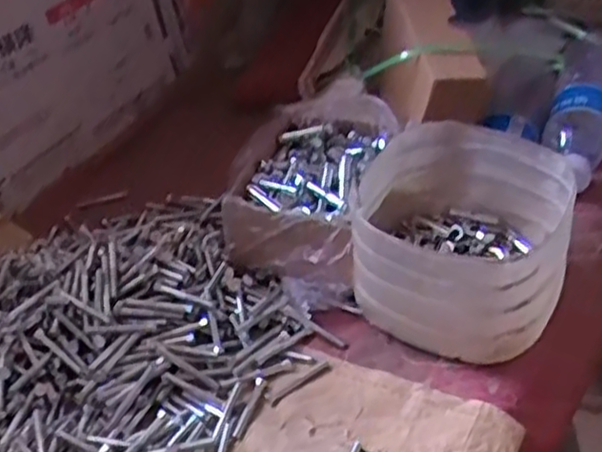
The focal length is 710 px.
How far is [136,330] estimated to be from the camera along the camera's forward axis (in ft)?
1.915

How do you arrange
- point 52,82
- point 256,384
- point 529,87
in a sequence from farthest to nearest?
point 529,87 > point 52,82 > point 256,384

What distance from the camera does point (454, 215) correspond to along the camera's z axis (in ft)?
2.074

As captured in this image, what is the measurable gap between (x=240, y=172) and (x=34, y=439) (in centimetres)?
28.3

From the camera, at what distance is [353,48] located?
859mm

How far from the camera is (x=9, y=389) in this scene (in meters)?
0.549

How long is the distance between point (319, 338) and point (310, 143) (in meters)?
0.190

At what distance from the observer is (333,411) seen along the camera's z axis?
53.2 centimetres

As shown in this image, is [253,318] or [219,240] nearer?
[253,318]

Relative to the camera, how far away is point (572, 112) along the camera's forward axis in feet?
2.225

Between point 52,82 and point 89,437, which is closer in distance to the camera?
point 89,437

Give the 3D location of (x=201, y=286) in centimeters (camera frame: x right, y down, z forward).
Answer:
(-8.5, 5.2, 60.9)

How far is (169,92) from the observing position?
2.892 feet

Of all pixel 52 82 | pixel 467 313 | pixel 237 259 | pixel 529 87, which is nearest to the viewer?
pixel 467 313

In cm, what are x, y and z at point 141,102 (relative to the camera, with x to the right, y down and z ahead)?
(-19.4, -15.0, 86.0)

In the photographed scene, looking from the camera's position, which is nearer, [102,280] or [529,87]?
[102,280]

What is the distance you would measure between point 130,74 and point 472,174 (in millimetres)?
437

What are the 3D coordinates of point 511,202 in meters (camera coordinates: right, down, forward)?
(0.176, -0.020, 0.602)

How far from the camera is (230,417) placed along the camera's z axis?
0.538 metres

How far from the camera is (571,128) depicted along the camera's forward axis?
2.232 feet

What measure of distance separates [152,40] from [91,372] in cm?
45.1

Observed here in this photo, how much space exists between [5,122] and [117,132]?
0.478 feet

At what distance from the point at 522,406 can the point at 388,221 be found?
0.194 metres
